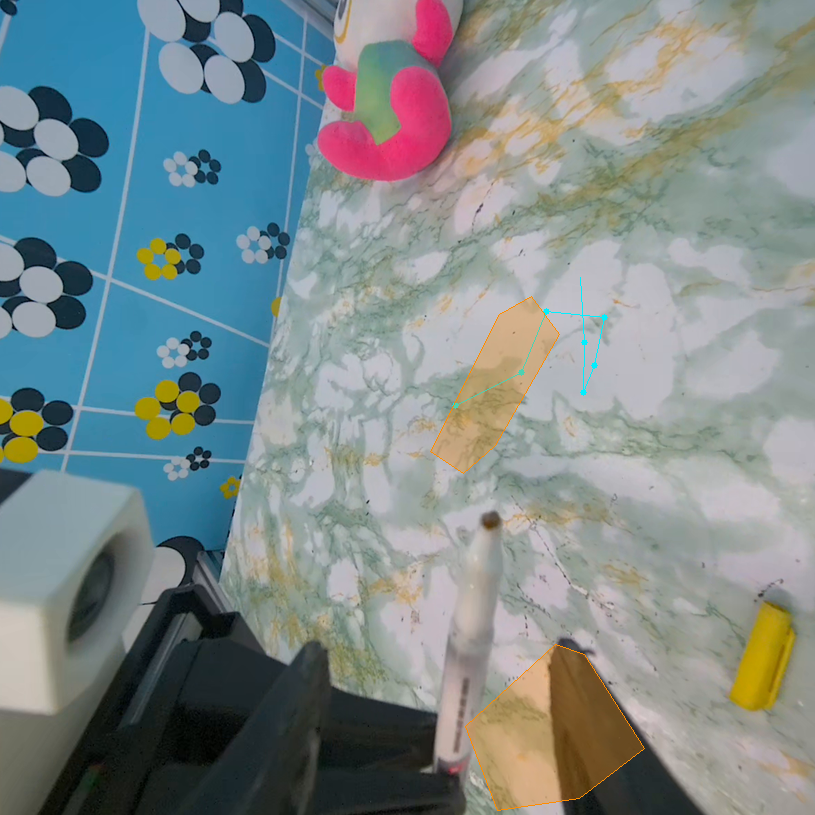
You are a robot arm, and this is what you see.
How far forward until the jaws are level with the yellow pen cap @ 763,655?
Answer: 60 millimetres more.
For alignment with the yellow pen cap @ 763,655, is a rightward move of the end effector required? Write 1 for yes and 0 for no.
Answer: 1
